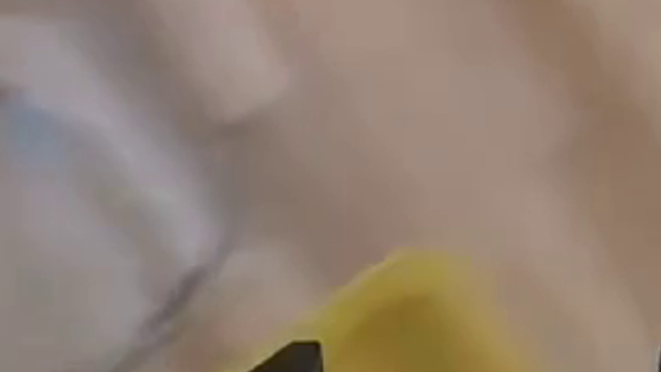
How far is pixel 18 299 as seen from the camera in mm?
353

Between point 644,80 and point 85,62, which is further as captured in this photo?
point 85,62

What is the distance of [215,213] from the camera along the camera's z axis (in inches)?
13.58

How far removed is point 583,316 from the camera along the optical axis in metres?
0.313

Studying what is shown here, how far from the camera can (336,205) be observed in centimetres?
33.7

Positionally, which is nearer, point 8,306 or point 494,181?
point 494,181

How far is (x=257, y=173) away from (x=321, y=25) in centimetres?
6.9

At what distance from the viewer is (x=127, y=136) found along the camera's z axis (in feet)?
1.171

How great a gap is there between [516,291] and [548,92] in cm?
8.5

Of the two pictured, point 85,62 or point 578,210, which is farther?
point 85,62

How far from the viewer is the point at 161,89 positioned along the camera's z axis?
1.174ft

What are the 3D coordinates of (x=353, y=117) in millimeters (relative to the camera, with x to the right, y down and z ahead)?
(11, -29, 342)

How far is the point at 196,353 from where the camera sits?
13.23 inches

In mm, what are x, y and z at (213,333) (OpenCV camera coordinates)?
(-47, 62, 336)

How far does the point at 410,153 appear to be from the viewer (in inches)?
13.20

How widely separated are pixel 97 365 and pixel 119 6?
155 millimetres

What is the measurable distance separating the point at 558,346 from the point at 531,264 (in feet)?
0.114

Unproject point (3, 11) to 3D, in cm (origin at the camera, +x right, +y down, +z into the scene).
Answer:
(-14.2, -7.6, 37.6)

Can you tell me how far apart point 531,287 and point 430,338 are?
0.046 m

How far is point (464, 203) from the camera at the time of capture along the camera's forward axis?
1.077 feet

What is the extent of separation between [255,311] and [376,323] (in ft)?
0.166
